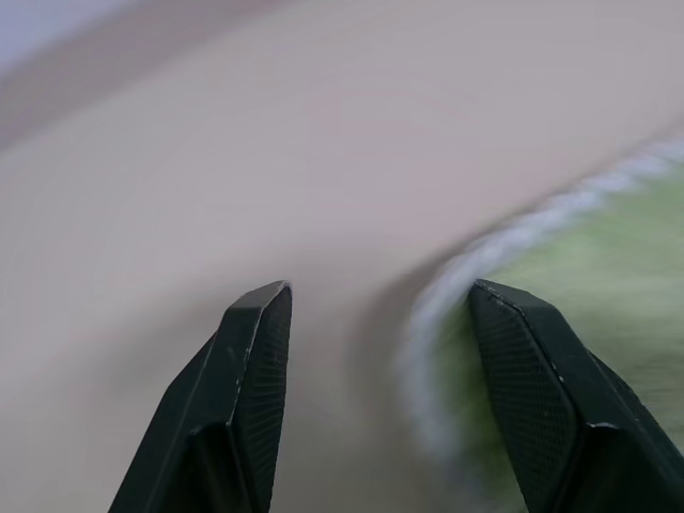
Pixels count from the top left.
Q: Which is closer: point [587, 218], point [279, 284]? Tell me briefly.
A: Point [279, 284], it seems.
Q: I want to know how far point [475, 312] is from the camera. Answer in a sentence.
A: The depth is 10.0 cm.
Q: Point [460, 341] farther than point [242, 456] by? Tell me briefly.
A: About 3.9 cm further away.
Q: Let me know the depth of point [455, 316]. Answer in a sentence.
A: It's 10.6 cm away.
Q: Tell me how far into the scene point [483, 297] sits, measured from the camera. Answer in a sentence.
A: The camera is 9.4 cm from point [483, 297].
Q: What distance separates point [475, 312] from point [460, 341]? Answer in a sentence.
A: I get 0.8 cm.
